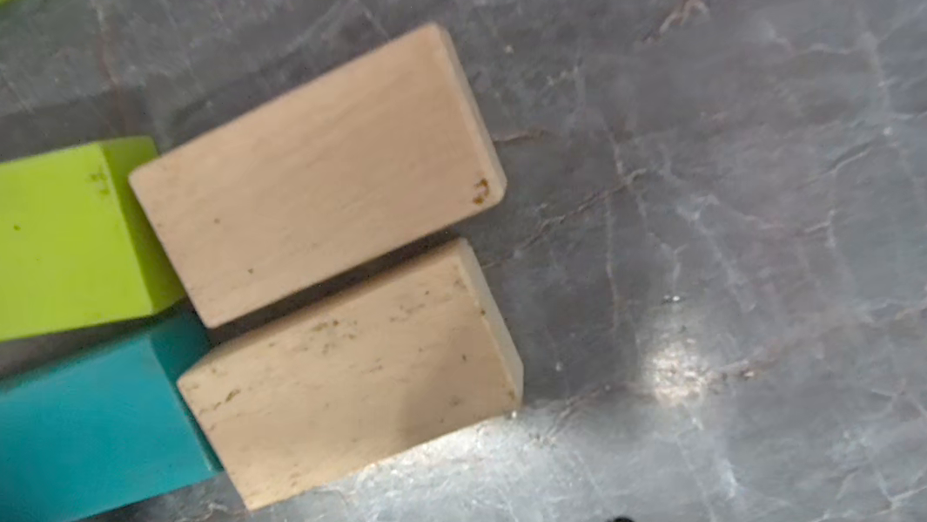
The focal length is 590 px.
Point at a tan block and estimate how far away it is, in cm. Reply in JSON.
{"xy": [388, 365], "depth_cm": 10.8}
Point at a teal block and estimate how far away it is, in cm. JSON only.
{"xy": [69, 442], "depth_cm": 11.9}
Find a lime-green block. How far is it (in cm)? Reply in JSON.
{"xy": [16, 249], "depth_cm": 10.6}
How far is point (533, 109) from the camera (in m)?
0.107
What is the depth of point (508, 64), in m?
0.106
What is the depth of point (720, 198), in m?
0.108
